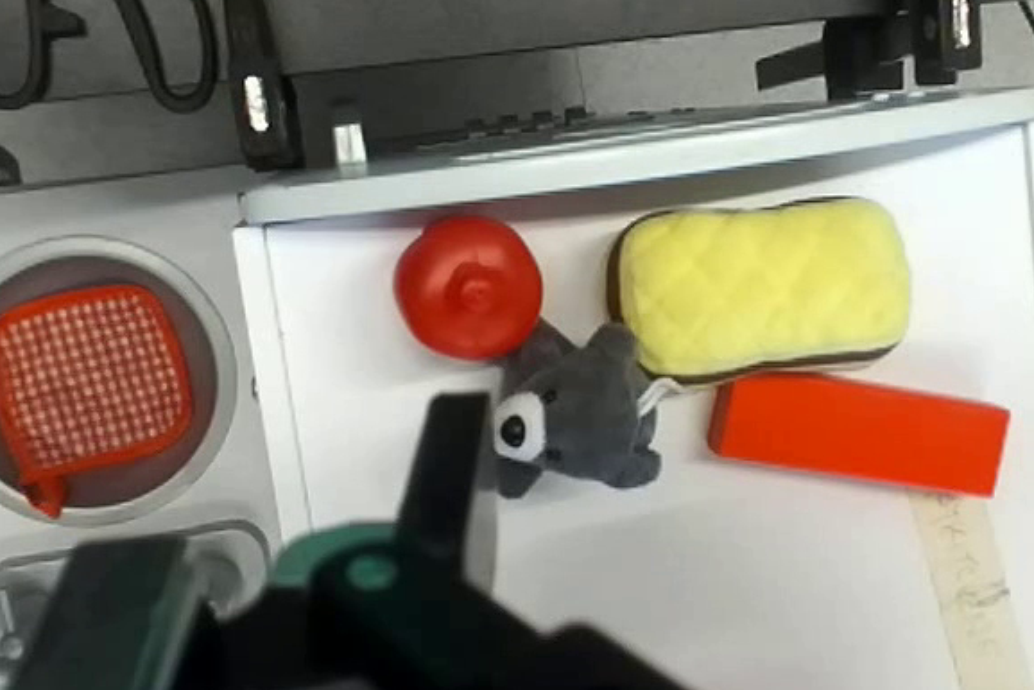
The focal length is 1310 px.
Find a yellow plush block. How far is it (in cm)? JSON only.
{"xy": [764, 282], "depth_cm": 36.0}
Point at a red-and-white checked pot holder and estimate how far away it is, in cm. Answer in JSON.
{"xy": [92, 373], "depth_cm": 75.9}
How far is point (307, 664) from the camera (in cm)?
11.1
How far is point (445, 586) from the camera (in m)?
0.113
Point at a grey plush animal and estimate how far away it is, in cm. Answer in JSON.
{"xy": [595, 405], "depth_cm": 35.1}
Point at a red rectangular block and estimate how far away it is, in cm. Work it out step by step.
Pixel: (859, 431)
Opposite edges: (714, 408), (1002, 454)
Span in the image = sqrt((1002 - 714)^2 + (454 - 408)^2) = 292 px
Physical span ≈ 9.3 cm
Depth = focal length * physical span / span in the image = 1310 * 9.3 / 292 = 41.7 cm
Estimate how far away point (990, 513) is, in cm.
43.1
